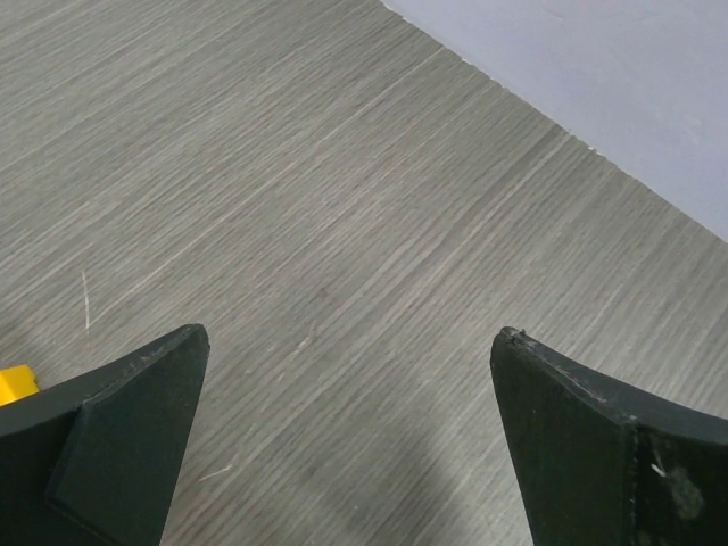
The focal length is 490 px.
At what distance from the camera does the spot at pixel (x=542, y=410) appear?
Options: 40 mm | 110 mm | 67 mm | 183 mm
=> 110 mm
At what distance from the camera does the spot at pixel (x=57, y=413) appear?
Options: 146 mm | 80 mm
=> 80 mm
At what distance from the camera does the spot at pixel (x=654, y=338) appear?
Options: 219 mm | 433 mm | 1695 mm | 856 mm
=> 219 mm
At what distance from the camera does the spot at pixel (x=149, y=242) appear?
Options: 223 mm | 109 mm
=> 223 mm
